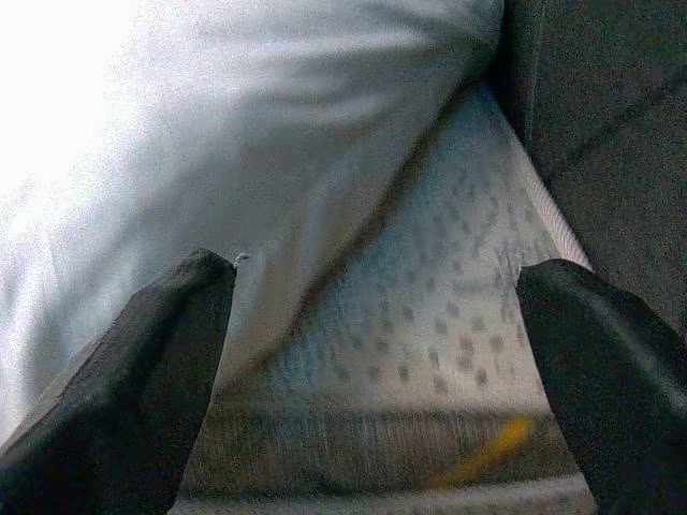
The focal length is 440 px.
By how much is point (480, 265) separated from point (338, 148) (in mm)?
133

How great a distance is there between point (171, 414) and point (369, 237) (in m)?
0.239

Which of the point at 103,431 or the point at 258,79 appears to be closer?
the point at 103,431

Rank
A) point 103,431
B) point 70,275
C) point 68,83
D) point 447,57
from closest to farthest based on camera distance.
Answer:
1. point 103,431
2. point 70,275
3. point 68,83
4. point 447,57

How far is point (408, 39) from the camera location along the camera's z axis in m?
0.296

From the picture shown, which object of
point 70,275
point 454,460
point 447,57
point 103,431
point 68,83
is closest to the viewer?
point 103,431

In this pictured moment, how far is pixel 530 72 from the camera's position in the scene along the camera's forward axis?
1.402ft

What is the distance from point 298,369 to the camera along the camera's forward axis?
226mm

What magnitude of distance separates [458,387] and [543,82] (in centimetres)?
31.2

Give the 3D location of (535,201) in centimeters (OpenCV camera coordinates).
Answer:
(15.3, -4.1, 35.5)

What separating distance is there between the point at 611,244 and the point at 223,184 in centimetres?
25.6

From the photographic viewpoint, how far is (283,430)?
0.211 metres

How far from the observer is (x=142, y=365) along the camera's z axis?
2.43 inches

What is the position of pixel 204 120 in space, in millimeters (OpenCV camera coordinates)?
(-53, -50, 165)

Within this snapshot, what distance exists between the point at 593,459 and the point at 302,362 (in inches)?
6.66

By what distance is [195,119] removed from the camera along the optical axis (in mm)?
163

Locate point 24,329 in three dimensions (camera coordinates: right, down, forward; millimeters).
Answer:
(-91, 22, 123)

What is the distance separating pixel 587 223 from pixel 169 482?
1.077 feet

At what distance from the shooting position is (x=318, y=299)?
0.842ft

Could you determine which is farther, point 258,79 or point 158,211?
point 258,79

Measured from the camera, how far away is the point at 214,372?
0.092 metres

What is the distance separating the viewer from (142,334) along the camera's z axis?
0.065m

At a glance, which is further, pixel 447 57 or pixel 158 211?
pixel 447 57
